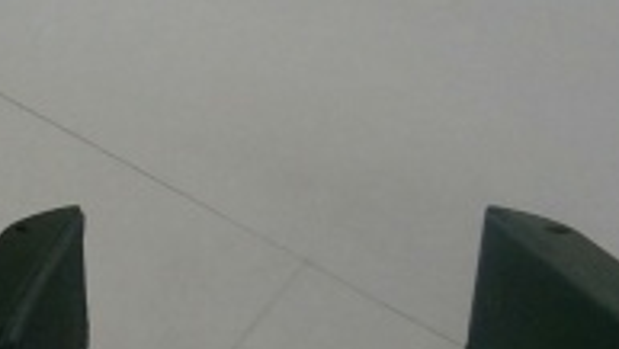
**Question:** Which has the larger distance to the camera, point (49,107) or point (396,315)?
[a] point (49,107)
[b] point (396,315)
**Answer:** [a] point (49,107)

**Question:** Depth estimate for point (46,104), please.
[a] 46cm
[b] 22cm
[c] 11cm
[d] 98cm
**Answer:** [b] 22cm

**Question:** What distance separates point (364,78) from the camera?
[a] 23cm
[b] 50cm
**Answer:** [a] 23cm

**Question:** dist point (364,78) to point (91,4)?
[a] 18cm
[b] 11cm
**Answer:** [b] 11cm

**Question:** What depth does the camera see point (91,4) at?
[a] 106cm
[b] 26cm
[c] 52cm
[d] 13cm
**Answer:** [b] 26cm

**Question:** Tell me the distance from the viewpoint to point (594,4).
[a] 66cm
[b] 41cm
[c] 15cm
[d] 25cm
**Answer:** [d] 25cm

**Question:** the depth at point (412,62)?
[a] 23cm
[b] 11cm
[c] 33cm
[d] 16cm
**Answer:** [a] 23cm

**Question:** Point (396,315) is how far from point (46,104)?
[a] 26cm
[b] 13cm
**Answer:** [b] 13cm

